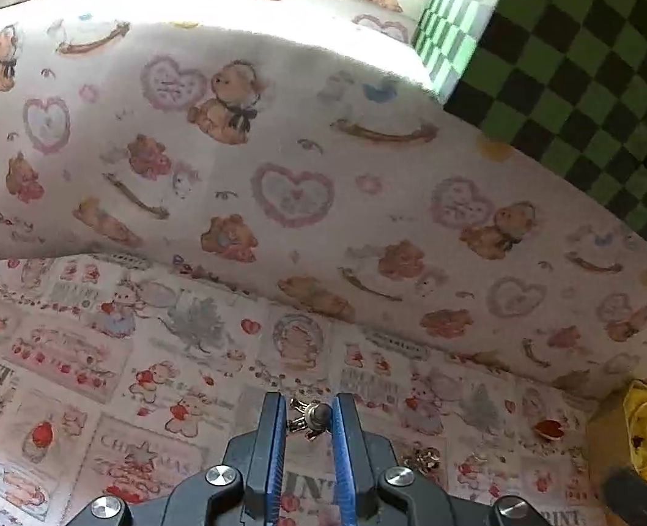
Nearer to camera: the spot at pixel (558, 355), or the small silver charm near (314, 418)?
The small silver charm near (314, 418).

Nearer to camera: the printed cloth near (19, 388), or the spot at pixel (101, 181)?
The printed cloth near (19, 388).

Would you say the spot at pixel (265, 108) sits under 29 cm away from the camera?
Yes.

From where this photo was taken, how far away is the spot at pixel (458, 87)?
10.4 cm.

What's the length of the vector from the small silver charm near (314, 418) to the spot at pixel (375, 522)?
6.5 cm.

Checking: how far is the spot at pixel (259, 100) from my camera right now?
13.7 cm.

